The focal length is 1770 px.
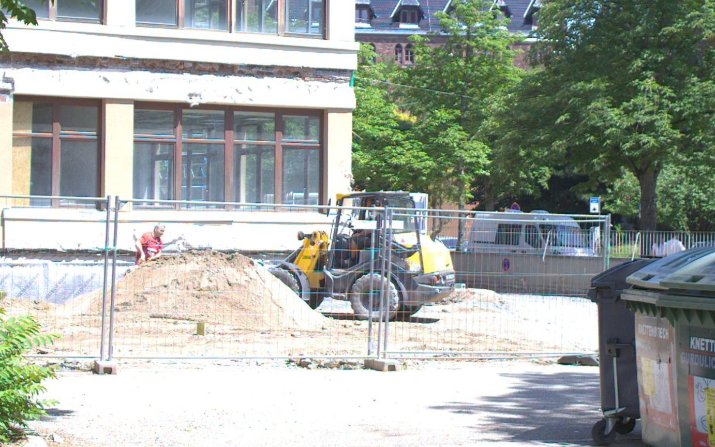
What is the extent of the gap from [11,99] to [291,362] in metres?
18.8

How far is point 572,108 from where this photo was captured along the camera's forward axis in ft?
175

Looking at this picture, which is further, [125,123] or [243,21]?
[243,21]

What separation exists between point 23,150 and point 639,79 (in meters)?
23.2

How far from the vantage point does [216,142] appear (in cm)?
4196

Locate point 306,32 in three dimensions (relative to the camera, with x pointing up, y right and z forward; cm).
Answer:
(463, -125, 4319)

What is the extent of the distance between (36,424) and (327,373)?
9015mm

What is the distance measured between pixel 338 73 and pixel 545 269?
11916 millimetres

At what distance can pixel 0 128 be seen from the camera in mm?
39277

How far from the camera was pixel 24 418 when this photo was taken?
1233cm

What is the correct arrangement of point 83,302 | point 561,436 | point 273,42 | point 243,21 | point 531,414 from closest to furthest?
point 561,436 → point 531,414 → point 83,302 → point 273,42 → point 243,21

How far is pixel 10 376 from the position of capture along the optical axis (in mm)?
11942

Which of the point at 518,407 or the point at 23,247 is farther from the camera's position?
the point at 23,247

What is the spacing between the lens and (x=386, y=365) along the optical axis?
71.9 feet

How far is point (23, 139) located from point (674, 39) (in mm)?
22339

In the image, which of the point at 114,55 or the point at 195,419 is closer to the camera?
the point at 195,419

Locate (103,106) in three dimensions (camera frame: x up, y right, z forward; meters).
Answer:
(2.79, -6.12, 42.57)

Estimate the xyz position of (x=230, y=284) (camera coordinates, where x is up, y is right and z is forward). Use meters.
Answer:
(-1.08, -2.25, 31.37)

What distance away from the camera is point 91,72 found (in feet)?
132

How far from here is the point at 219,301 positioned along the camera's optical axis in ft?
102

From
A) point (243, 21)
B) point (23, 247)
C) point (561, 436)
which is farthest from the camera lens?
point (243, 21)

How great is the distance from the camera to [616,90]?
52.2 metres

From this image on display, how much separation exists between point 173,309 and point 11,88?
10.5 m
